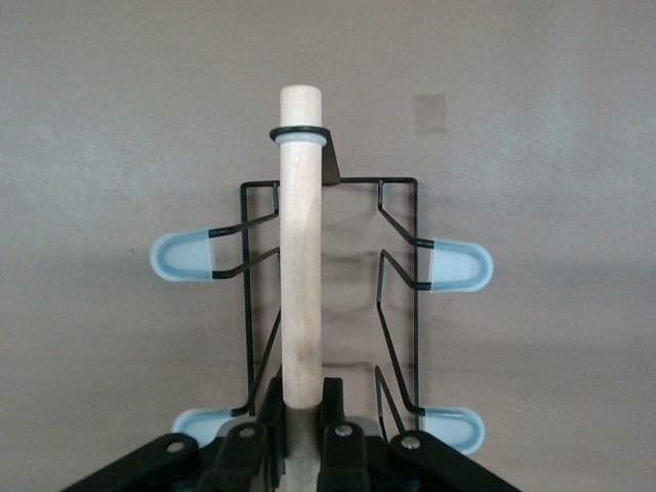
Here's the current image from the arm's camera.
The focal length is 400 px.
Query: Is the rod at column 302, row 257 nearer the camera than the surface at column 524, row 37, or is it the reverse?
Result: The rod at column 302, row 257
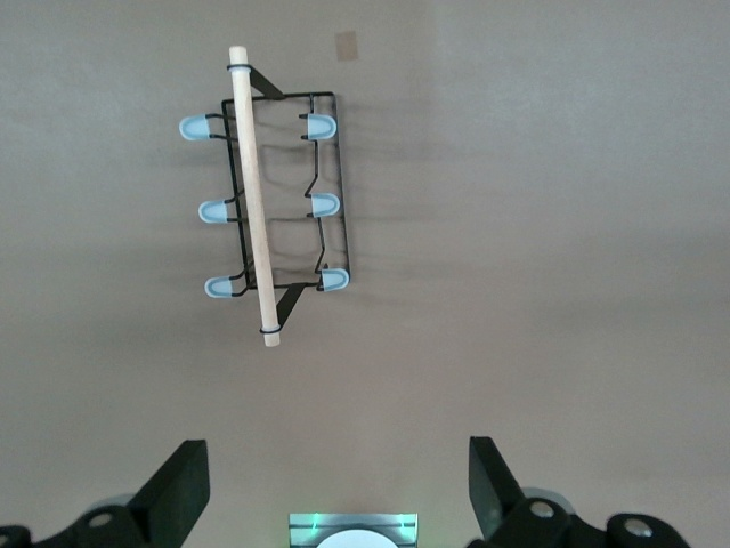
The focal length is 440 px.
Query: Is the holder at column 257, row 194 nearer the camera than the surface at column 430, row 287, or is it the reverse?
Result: The holder at column 257, row 194
